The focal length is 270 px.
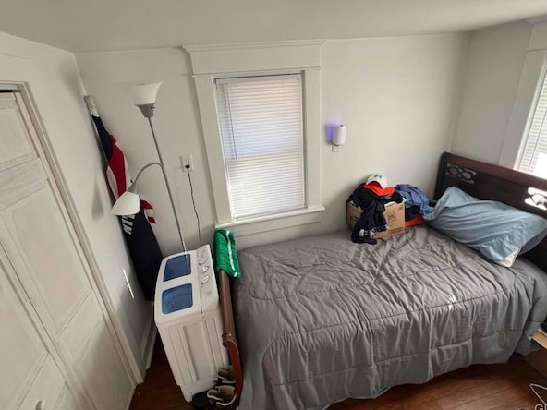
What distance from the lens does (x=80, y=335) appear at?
1324mm

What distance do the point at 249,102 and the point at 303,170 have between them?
28.0 inches

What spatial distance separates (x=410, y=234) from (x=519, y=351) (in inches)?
38.3

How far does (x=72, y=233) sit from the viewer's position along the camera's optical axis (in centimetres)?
136

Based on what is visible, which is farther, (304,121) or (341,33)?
(304,121)

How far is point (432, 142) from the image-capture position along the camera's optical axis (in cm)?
250

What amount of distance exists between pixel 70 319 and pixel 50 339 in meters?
0.15

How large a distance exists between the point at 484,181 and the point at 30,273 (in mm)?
2955

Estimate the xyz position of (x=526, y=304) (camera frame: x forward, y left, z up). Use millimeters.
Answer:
(1638, -1543, -605)

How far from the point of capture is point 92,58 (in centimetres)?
164

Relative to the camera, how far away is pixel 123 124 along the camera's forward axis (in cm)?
181

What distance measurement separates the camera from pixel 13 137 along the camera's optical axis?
41.8 inches

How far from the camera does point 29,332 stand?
3.35 feet

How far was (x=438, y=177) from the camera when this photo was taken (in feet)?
8.65

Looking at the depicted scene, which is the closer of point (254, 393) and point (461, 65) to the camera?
point (254, 393)

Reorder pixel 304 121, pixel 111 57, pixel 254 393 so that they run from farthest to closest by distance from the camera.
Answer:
pixel 304 121 > pixel 111 57 > pixel 254 393

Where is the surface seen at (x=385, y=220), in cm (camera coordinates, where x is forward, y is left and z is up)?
(220, -92, -12)

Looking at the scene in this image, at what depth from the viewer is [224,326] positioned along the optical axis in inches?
54.4

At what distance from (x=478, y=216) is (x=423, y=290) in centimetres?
84

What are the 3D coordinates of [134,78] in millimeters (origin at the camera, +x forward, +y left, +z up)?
(1739, 905, 828)

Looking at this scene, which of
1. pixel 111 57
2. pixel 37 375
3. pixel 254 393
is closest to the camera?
pixel 37 375

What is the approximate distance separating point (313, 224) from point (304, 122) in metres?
0.94

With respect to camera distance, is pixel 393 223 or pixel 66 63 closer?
pixel 66 63
